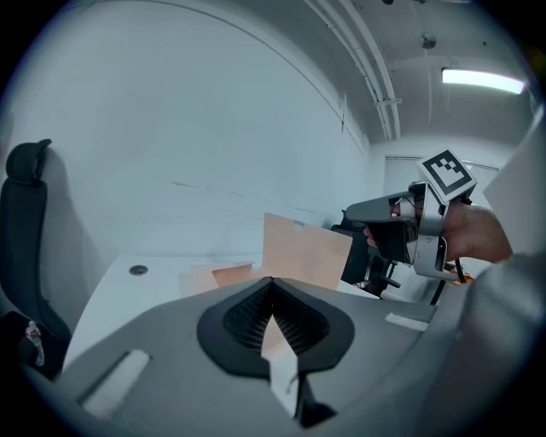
Measured in 3D, the distance from the surface at (365, 281) to the surface at (357, 248) is 388 mm.
Measured in 3D, the distance from the surface at (368, 177) to the surface at (364, 219) is 2878 mm.
Measured in 3D, the distance from the surface at (157, 206) to the surface at (208, 119) is 447 mm.
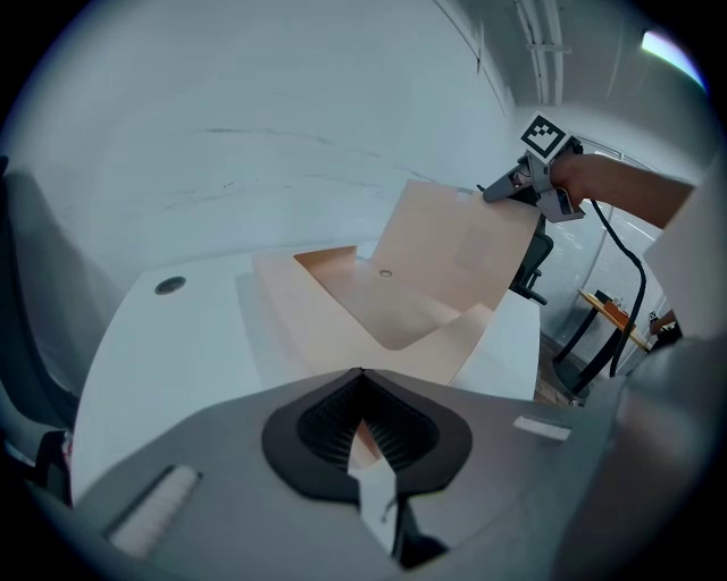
Measured in 3D, the distance from the surface at (416, 219) to the surface at (487, 372) is 331 mm.
Measured in 3D, the distance from the surface at (217, 233) to the surface at (416, 267) is 496 mm.
Measured in 3D, the distance from the surface at (227, 314) to the surface at (297, 196) is 376 mm.
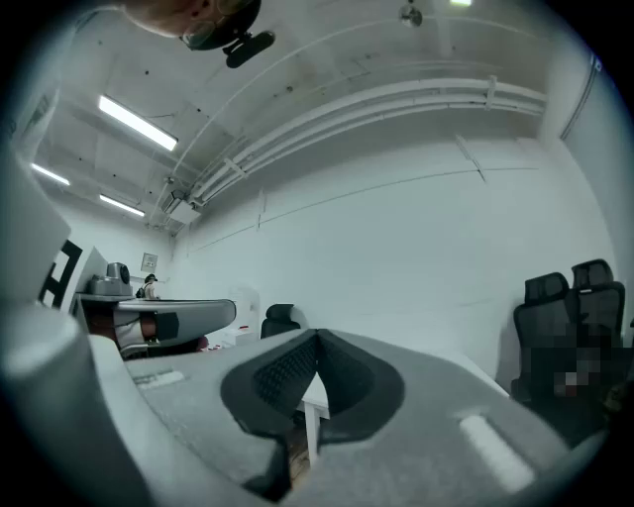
Measured in 3D, the distance from the surface at (238, 249) to the surface at (309, 249) is 1254 mm.
Measured in 3D, the distance from the surface at (266, 325) to the surface at (237, 342) is 336 mm.
Measured in 3D, the distance from the surface at (439, 277) to the surface at (315, 238) is 1160 mm.
